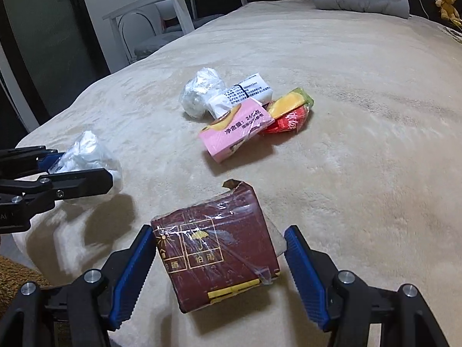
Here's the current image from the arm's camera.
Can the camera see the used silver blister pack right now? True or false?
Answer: false
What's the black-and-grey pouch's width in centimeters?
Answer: not visible
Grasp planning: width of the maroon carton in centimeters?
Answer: approx. 5.2 centimeters
